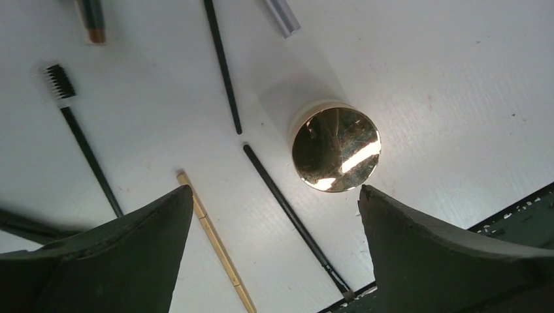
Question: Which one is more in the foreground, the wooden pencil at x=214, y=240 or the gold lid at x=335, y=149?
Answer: The gold lid

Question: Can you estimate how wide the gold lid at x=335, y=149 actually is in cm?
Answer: 5.4cm

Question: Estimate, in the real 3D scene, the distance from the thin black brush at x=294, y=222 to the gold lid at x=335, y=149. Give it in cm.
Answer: 9.2cm

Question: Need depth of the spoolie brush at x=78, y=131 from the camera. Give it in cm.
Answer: 21.0cm

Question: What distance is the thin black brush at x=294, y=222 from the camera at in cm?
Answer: 23.7cm

